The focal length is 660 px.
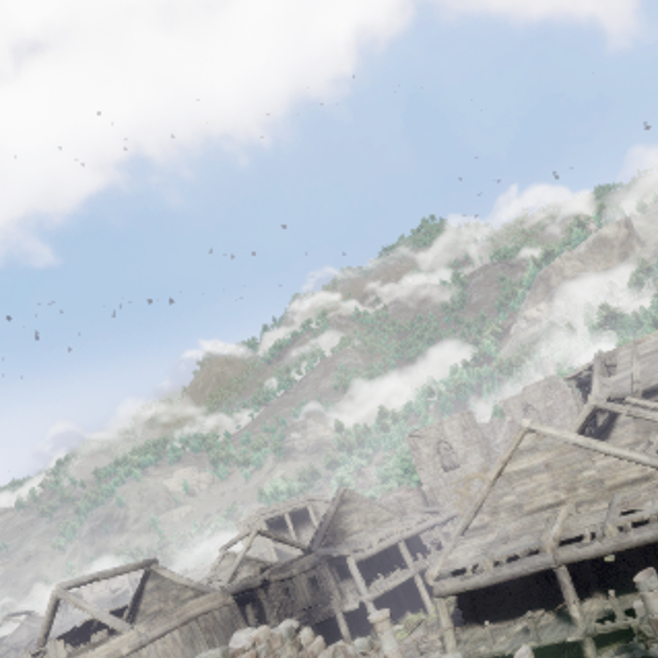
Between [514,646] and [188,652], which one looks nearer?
[514,646]

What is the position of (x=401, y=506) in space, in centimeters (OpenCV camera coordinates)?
(660, 1628, 5690)

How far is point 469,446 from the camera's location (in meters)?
52.8

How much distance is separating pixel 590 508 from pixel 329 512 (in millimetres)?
21470

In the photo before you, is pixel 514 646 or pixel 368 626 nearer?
pixel 514 646

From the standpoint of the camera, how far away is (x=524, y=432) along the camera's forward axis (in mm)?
21583

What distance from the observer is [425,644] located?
897 inches

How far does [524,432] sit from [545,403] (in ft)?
180

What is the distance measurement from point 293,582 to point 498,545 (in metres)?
20.4

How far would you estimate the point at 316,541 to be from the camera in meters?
37.1

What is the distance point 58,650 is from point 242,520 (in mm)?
36281

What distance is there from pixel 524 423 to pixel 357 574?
17.0 m

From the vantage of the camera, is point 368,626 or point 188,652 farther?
point 368,626

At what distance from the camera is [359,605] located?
3610 cm

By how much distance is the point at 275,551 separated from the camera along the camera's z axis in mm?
59471

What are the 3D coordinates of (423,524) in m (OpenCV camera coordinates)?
(6.17, 12.83, 40.43)

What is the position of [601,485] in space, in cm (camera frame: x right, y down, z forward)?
(891, 521, 2011)

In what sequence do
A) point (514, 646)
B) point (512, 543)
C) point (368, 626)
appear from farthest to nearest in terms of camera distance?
point (368, 626) > point (512, 543) > point (514, 646)

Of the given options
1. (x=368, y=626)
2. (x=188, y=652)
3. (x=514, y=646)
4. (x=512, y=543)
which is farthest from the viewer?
(x=368, y=626)

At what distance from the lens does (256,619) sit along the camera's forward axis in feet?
121

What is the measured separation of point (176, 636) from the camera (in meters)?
27.9

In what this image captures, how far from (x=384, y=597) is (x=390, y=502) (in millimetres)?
19964

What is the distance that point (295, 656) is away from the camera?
55.2 ft
